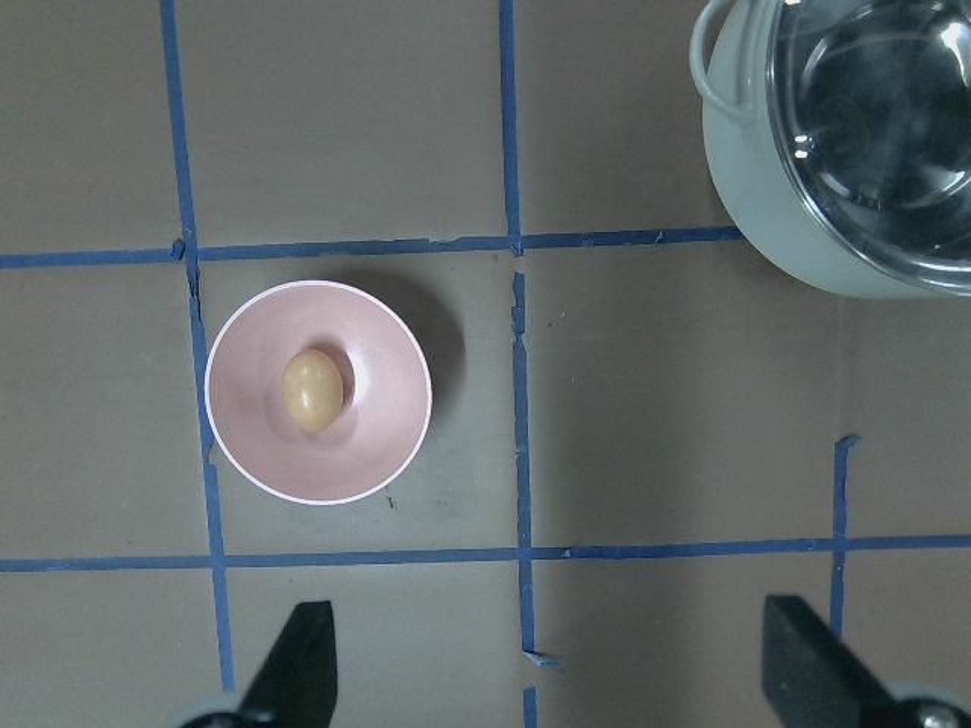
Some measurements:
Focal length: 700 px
Operator: If I crop a thin strip at a time from the left side, which of the lid or the egg near [311, 378] stays in the picture longer?
A: the egg B: the lid
Robot: B
Operator: If a push sent the egg near [311, 378] sliding away from the lid, which direction would it head from the camera's viewpoint, left or right?
A: left B: right
Robot: A
